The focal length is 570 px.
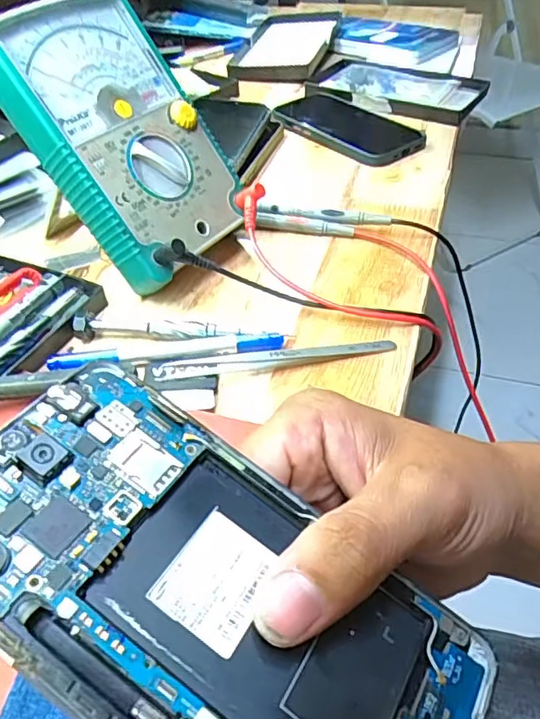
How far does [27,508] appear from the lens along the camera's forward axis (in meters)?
0.146

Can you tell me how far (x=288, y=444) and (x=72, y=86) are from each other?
0.896 ft

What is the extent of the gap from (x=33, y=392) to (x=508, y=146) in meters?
2.276

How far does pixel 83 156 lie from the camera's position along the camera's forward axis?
0.326 meters

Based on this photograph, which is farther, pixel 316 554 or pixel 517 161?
pixel 517 161

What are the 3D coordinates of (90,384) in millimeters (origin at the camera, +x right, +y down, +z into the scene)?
(-55, 8, 175)

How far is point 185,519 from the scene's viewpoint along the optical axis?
162 millimetres

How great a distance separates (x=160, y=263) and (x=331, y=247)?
0.129m

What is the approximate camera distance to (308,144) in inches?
21.79

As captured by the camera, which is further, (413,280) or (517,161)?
(517,161)

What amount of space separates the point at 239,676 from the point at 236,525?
3.8 cm

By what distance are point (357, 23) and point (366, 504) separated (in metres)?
0.816

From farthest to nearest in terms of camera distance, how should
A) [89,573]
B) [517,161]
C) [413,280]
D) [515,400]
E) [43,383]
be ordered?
1. [517,161]
2. [515,400]
3. [413,280]
4. [43,383]
5. [89,573]

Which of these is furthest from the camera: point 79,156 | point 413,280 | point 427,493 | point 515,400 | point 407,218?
point 515,400

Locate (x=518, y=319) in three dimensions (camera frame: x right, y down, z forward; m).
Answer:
(0.685, -0.111, 1.564)

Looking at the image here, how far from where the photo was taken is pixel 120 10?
0.362 m

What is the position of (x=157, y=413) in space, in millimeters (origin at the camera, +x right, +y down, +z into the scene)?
(-35, 17, 175)

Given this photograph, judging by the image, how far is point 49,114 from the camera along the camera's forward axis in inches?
12.57

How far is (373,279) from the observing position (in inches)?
14.94

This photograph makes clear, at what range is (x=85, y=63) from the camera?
0.344 m

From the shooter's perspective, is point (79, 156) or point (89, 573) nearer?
point (89, 573)

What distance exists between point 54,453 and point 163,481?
31 mm

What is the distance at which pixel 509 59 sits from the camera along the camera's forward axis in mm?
1653
